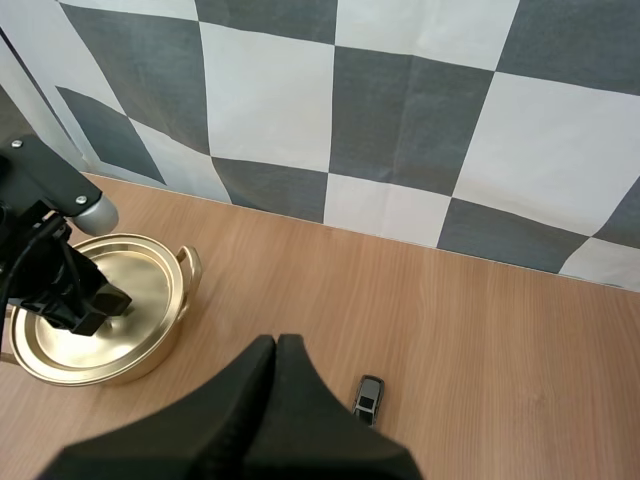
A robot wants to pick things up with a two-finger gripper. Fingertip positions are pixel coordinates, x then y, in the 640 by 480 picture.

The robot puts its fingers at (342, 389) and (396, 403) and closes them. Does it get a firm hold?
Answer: Yes

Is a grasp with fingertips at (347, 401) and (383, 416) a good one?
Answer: Yes

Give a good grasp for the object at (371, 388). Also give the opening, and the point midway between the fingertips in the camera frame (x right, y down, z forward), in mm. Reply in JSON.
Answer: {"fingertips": [[345, 391], [390, 407]], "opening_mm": 48, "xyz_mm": [48, 162, 403]}

